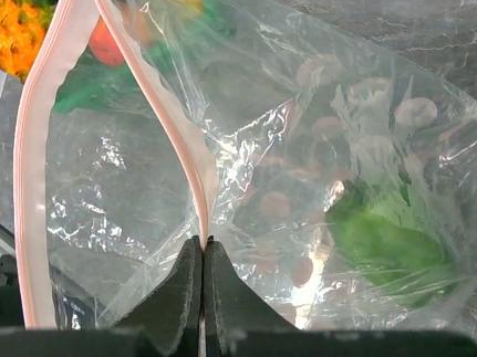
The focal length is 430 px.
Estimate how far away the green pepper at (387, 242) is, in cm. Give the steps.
Actual size: about 6.1 cm
Opposite edges: (350, 265), (421, 223)
Size in the image = sqrt((421 - 350)^2 + (265 - 223)^2) = 82 px
Depth = focal length * actual size / size in the image = 430 * 6.1 / 82 = 32.0 cm
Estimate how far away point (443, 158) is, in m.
0.33
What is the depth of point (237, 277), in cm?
10.7
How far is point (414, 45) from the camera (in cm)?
34.9
